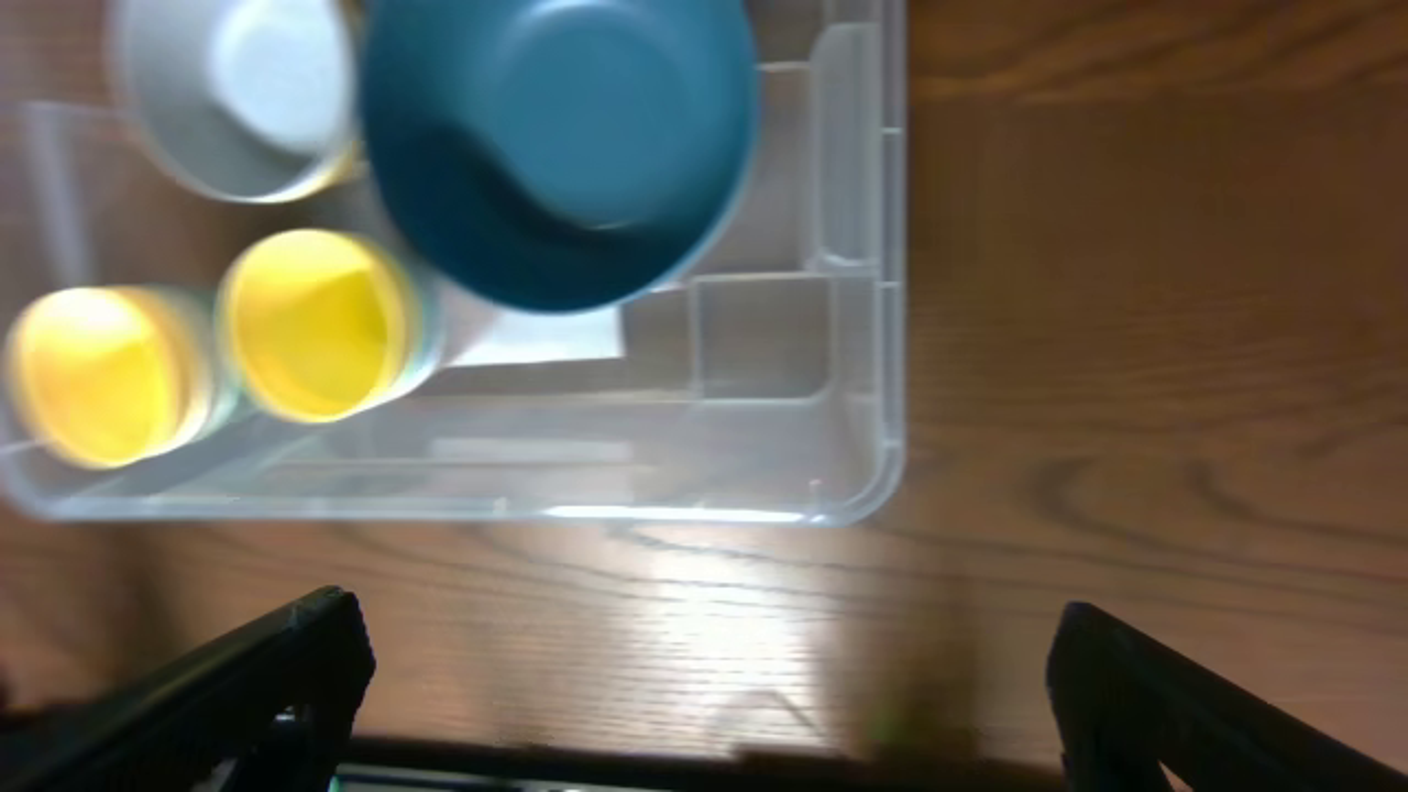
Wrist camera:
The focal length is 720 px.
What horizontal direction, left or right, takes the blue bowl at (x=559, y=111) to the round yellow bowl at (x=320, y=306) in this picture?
left

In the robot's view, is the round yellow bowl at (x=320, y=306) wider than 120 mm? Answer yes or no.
no

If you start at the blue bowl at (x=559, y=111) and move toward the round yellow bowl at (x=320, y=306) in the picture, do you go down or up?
down

